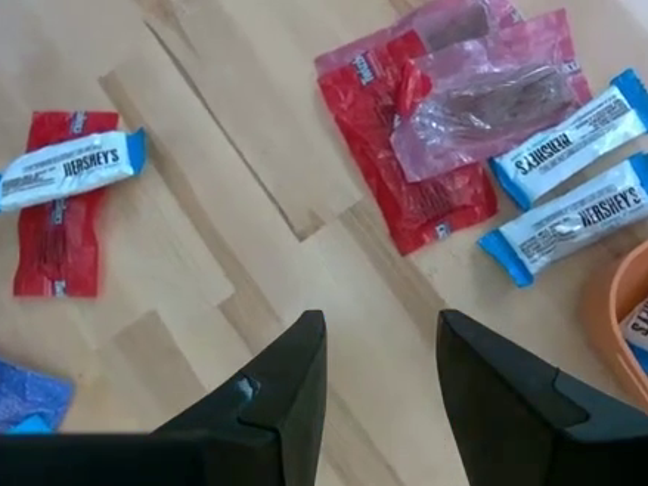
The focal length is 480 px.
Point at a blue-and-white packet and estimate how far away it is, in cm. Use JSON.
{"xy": [626, 195], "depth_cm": 23.5}
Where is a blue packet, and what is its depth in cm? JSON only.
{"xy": [0, 398], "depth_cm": 25.7}
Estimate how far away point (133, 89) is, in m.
0.28
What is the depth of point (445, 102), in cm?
25.2
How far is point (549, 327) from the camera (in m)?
0.24
